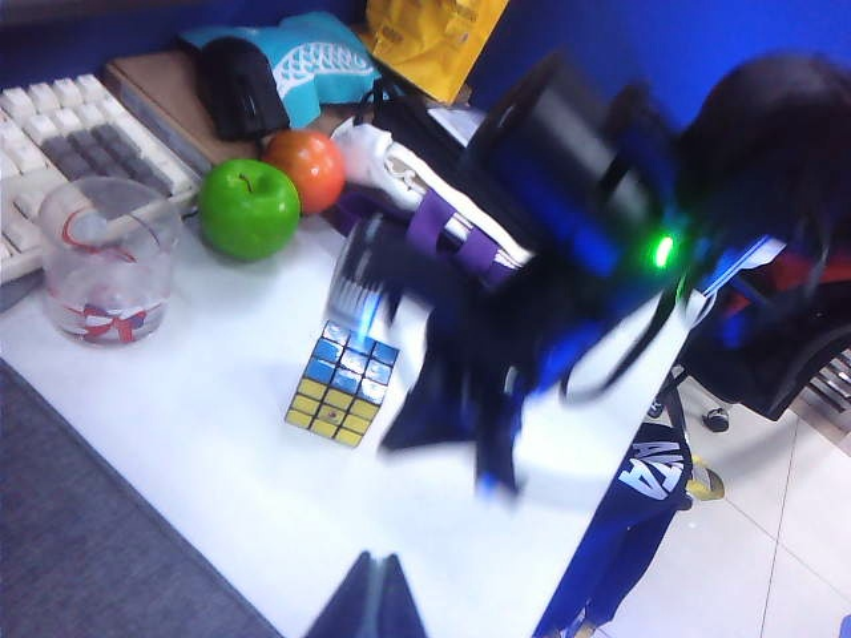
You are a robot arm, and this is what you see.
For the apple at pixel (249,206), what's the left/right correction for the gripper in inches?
Laterally, the apple at pixel (249,206) lies away from the gripper tips by 5.5 inches to the left.
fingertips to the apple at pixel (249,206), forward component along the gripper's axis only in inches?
The apple at pixel (249,206) lies ahead of the gripper tips, along the gripper axis, by 15.2 inches.
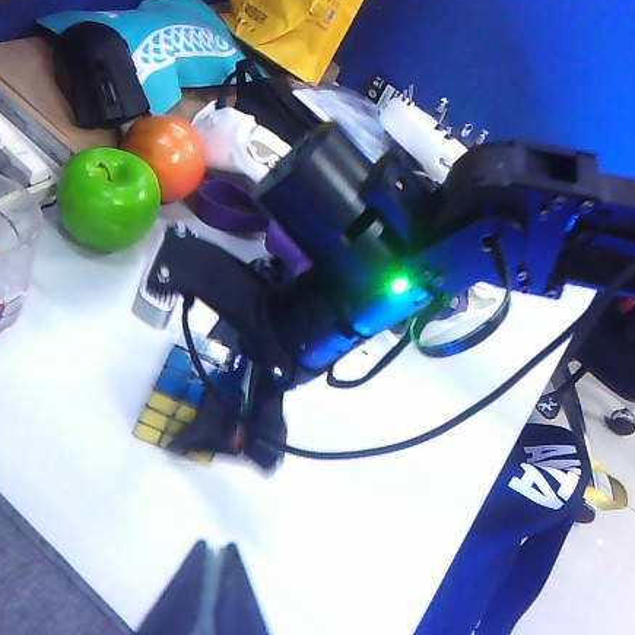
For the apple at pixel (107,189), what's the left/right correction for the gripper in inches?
Laterally, the apple at pixel (107,189) lies away from the gripper tips by 4.9 inches to the left.
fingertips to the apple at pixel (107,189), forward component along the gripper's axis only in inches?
The apple at pixel (107,189) lies ahead of the gripper tips, along the gripper axis, by 16.1 inches.
